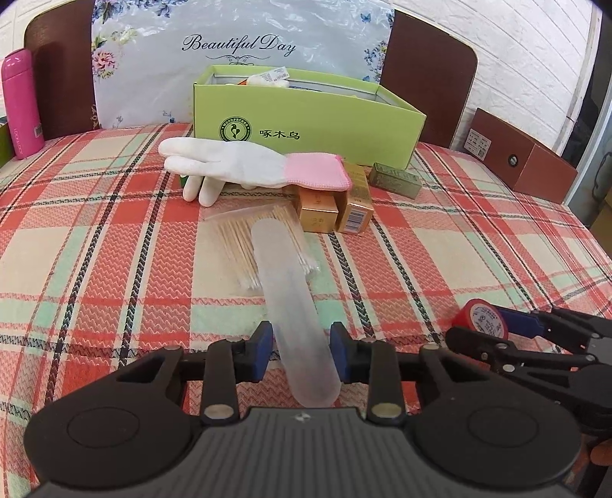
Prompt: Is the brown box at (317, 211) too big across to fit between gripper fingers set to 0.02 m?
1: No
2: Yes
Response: 2

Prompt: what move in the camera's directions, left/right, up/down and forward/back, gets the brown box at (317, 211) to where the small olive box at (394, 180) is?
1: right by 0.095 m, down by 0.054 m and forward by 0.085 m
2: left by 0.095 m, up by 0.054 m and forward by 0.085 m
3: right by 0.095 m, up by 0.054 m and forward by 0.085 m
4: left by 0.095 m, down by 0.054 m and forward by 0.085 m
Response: 3

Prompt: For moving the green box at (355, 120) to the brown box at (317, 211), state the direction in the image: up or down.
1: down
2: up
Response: 1

